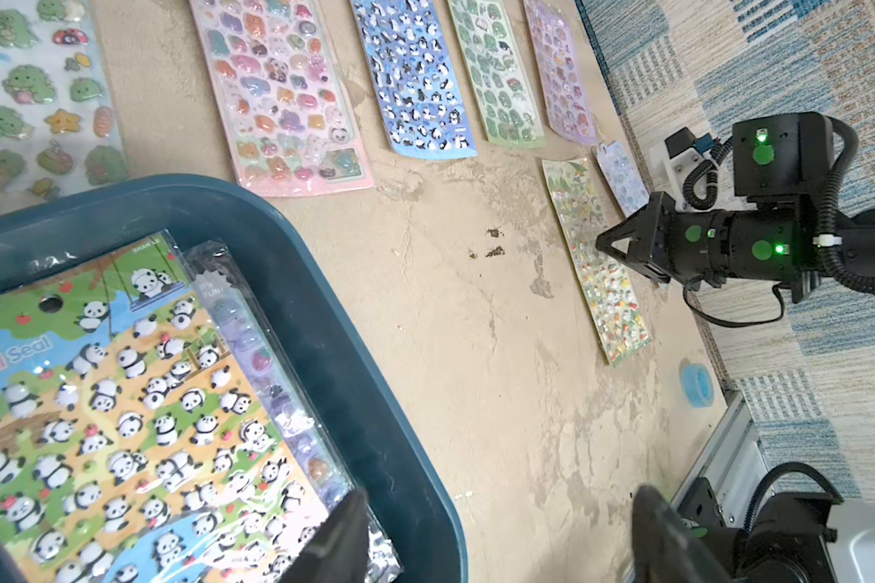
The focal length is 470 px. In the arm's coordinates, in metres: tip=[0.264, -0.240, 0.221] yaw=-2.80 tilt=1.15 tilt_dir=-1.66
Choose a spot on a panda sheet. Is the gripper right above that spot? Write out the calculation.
Panda sheet: at (96, 413)
Going straight down, the gripper lands at: (218, 514)
Offset right in the picture ≈ -0.058 m
Offset up in the picture ≈ 0.036 m
Picture right, in the arm's axes = (cos(yaw), sin(yaw)) = (cos(-2.80), sin(-2.80)) = (-0.942, -0.335)
Picture up, in the arm's axes = (-sin(yaw), cos(yaw)) = (0.335, -0.942)
Move = offset right × picture right + offset up × picture up = -0.058 × (-0.942, -0.335) + 0.036 × (0.335, -0.942) = (0.067, -0.014) m
Goal = tip + move = (0.264, -0.240) + (0.067, -0.014) = (0.331, -0.254) m
Length of the move = √(0.067² + (-0.014)²) = 0.068 m
Lined up (within 0.02 m)? 0.068 ≥ 0.02, so no
